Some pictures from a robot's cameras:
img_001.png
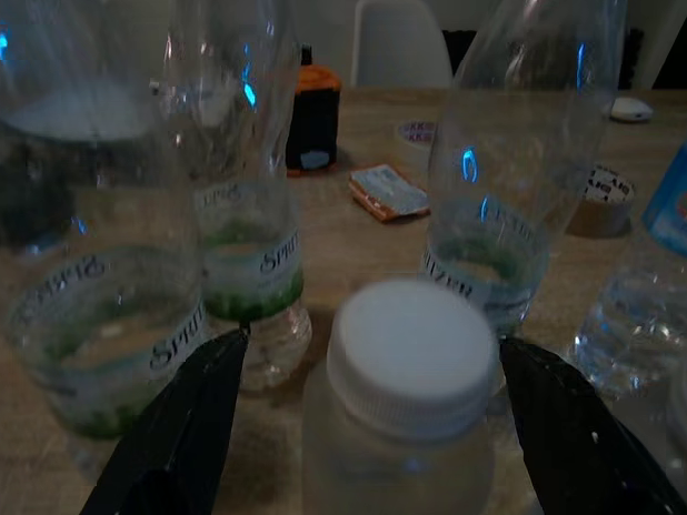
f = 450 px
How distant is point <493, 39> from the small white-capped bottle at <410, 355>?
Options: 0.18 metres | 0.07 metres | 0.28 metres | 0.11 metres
0.11 metres

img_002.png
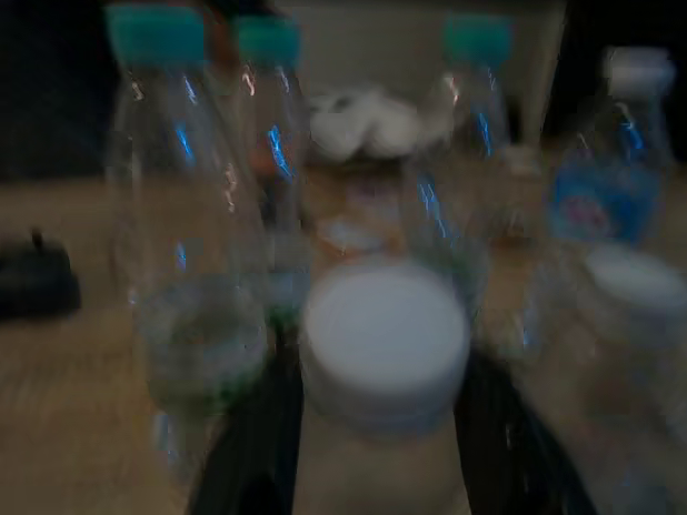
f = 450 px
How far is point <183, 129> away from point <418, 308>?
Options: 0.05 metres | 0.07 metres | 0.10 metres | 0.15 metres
0.10 metres

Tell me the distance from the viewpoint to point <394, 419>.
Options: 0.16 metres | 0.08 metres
0.08 metres

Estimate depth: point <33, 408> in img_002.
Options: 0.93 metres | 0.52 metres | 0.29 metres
0.29 metres

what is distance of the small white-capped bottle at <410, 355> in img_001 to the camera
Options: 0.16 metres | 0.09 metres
0.09 metres

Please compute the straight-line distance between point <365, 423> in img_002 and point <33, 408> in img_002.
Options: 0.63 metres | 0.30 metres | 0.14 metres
0.30 metres

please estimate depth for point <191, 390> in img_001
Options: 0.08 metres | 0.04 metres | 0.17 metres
0.08 metres

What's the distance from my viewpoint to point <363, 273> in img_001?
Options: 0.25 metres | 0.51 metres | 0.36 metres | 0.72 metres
0.36 metres

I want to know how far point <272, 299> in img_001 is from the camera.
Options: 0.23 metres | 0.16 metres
0.23 metres

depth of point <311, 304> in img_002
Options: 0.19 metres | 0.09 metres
0.09 metres

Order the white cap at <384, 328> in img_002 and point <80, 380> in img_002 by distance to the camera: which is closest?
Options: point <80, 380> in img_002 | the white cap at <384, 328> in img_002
the white cap at <384, 328> in img_002

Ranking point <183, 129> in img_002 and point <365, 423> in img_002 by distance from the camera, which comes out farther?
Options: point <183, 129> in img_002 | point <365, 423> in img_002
point <183, 129> in img_002

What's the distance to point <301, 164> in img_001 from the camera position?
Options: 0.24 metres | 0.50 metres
0.50 metres

